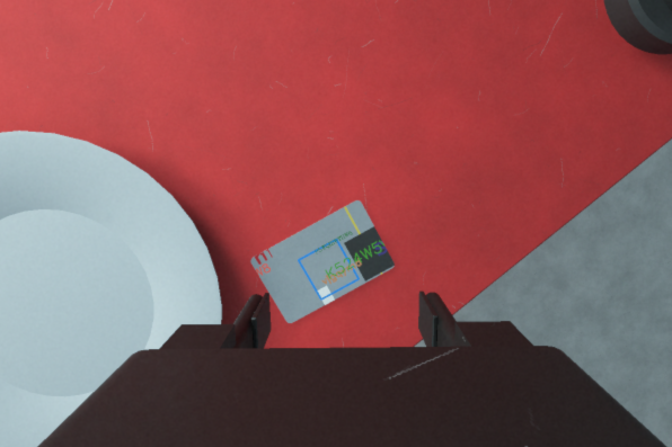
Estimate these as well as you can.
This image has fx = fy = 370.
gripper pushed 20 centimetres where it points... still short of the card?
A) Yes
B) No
B) No
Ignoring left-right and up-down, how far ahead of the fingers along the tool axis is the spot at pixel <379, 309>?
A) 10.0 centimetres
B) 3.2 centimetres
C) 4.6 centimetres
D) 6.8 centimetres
A) 10.0 centimetres
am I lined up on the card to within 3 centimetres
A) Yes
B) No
A) Yes
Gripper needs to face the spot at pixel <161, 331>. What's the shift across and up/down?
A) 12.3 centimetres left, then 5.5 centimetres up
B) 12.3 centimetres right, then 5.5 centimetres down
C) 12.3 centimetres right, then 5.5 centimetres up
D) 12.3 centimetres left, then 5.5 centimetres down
D) 12.3 centimetres left, then 5.5 centimetres down
